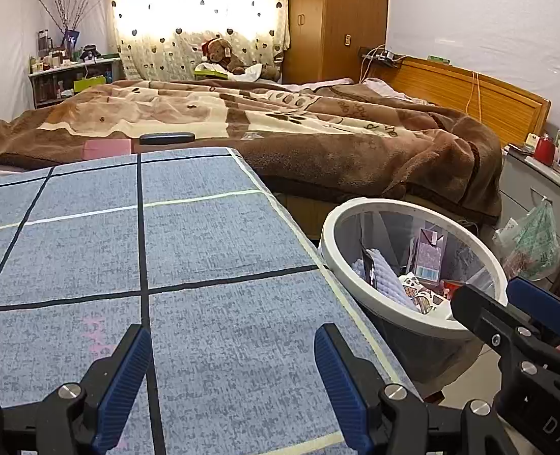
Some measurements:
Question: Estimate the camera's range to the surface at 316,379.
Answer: 189 mm

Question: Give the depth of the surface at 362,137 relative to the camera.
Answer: 856 mm

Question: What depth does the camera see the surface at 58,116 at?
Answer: 767 mm

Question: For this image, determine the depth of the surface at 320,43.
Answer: 1923 mm

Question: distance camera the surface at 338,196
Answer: 782 mm

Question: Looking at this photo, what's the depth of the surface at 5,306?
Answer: 188 mm

